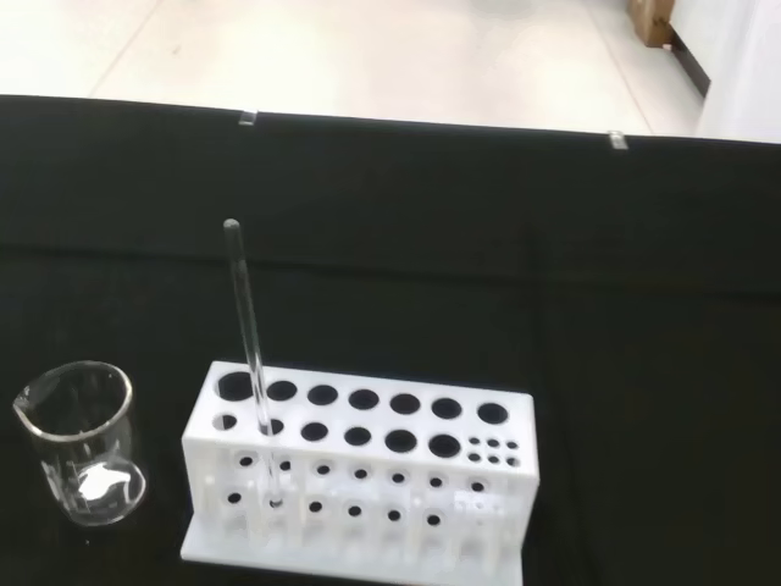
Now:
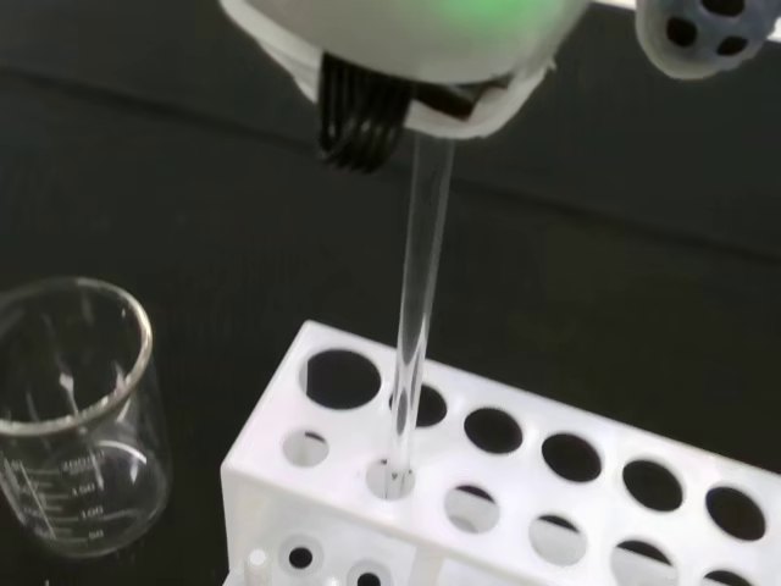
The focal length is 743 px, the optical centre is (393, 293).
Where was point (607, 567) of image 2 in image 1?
[383, 443]
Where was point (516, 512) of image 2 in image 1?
[337, 428]
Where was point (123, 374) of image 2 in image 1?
[113, 412]
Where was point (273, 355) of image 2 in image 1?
[195, 395]
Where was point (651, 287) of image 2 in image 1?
[428, 309]
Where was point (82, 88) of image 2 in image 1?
[20, 246]
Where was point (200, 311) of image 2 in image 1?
[142, 378]
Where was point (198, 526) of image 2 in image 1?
[170, 496]
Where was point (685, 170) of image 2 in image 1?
[446, 230]
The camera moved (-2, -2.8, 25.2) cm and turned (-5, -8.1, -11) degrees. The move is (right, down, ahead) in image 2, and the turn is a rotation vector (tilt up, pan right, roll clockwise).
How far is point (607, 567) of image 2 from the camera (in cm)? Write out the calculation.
Same point in image 1: (383, 443)
Lens distortion: small
With the camera's turn undone = (383, 443) rotated by (5, 8.1, 11) degrees = (465, 383)
Parallax in y = 383 - 567 = -184 px
Pixels from centre = 383 - 293 = 90 px
Depth = (focal length × move down - pixels from centre × move ahead) / parallax = (743 × (-2.8) - 90 × 25.2) / (-184) = (-2080.4 - 2268) / (-184) = -4348.4 / (-184) = 23.6 cm
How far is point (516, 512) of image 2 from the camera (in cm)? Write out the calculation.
Same point in image 1: (337, 428)
Lens distortion: small
With the camera's turn undone = (337, 428) rotated by (5, 8.1, 11) degrees = (423, 359)
Parallax in y = 359 - 512 = -153 px
Pixels from centre = 359 - 293 = 66 px
Depth = (focal length × move down - pixels from centre × move ahead) / parallax = (743 × (-2.8) - 66 × 25.2) / (-153) = (-2080.4 - 1663.2) / (-153) = -3743.6 / (-153) = 24.5 cm
